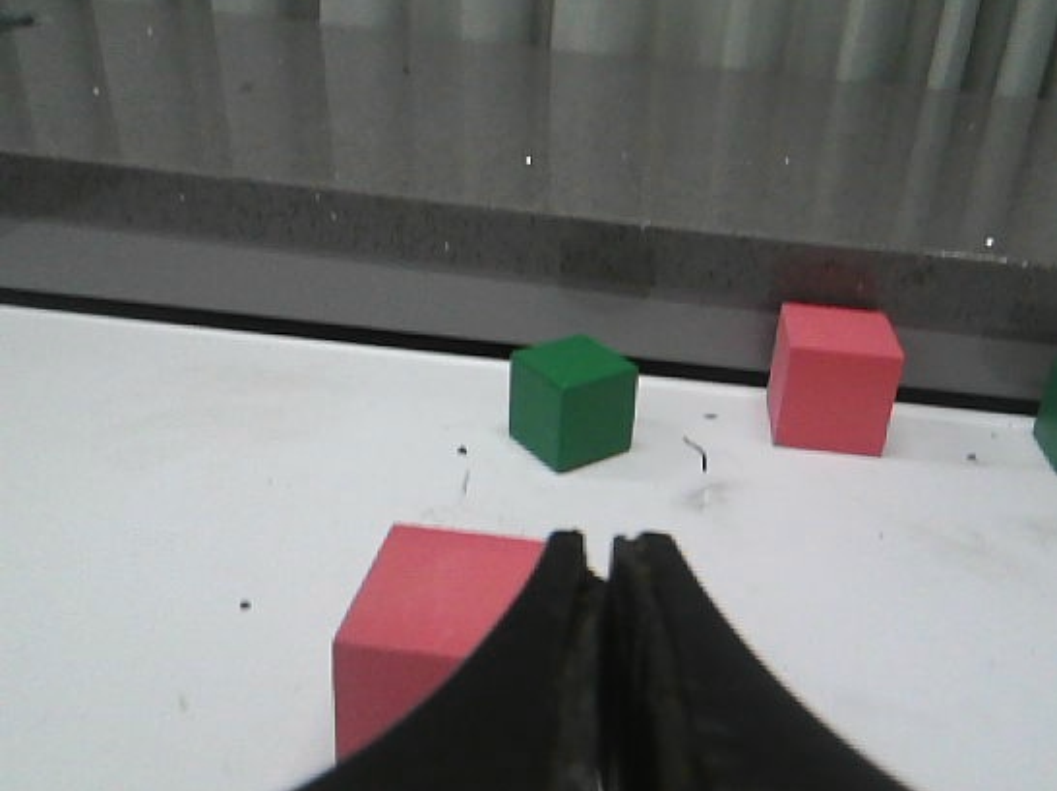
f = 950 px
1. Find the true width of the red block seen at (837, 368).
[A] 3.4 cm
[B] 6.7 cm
B
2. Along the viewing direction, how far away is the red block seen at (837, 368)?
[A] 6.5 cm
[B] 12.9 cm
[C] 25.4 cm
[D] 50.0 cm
D
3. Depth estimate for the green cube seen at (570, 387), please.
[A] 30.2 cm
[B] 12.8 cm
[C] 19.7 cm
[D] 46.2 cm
D
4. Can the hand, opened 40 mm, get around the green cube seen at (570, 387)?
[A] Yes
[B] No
B
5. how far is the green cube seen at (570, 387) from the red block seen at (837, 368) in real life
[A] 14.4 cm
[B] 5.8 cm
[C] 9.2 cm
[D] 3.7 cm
A
